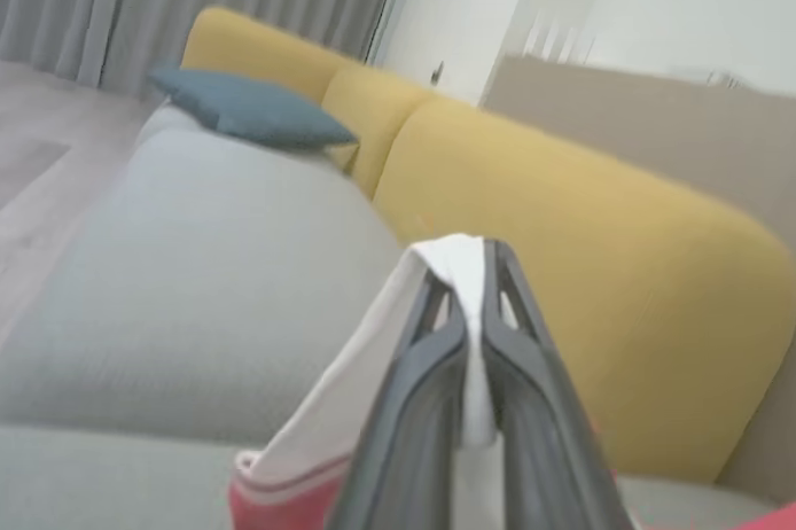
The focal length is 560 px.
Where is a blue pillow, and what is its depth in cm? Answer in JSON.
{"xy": [248, 108], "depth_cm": 156.8}
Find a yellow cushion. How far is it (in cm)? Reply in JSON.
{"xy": [666, 283], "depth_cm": 67.2}
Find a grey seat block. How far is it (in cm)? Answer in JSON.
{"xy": [181, 332], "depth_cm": 56.0}
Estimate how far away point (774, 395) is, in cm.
80.5
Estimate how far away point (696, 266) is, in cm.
67.5
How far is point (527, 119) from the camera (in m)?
1.652
